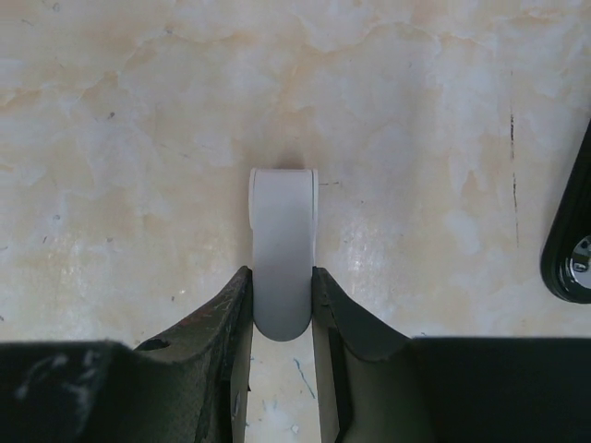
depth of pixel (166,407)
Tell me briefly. About 47 millimeters.
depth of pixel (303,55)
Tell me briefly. About 168 millimeters.
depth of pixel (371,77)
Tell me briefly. About 171 millimeters.
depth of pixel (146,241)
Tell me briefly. About 172 millimeters.
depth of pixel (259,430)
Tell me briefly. About 186 millimeters.
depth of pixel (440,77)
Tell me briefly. About 172 millimeters.
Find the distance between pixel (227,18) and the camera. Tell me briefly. The depth is 164 millimeters.
